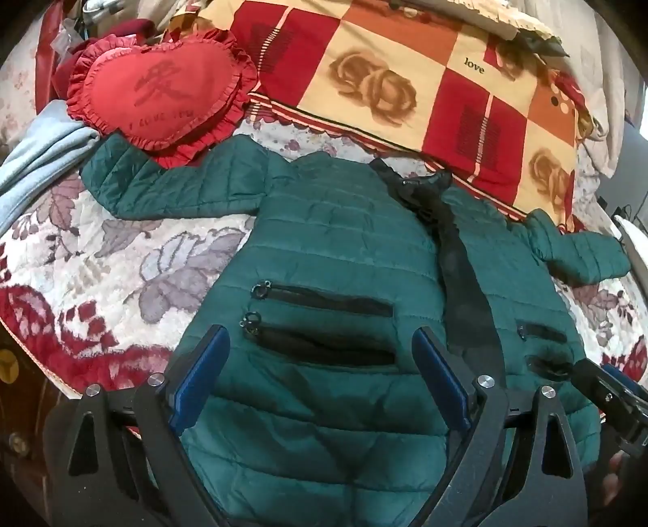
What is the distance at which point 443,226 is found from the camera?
304 mm

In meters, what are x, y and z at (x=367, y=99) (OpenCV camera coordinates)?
(0.099, -0.351, 0.437)

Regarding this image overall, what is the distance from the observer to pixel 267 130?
0.47 metres

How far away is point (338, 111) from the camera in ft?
1.46

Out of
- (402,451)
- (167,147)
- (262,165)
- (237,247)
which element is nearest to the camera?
(402,451)

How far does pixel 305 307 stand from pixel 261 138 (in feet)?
1.40

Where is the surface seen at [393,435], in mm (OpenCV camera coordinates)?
(47, 110, 130)

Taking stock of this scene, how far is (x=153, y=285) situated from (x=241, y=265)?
4.35 inches

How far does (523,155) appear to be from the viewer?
432 millimetres

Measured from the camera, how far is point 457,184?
467 millimetres

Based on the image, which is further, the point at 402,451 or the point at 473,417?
the point at 402,451

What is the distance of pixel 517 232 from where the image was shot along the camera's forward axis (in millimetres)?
340

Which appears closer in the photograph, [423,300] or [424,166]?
[423,300]

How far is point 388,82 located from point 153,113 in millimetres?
488

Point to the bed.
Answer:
(101, 260)

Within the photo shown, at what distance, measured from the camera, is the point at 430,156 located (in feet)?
1.48

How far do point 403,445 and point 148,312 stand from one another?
24.7cm

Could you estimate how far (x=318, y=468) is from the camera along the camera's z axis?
0.382ft
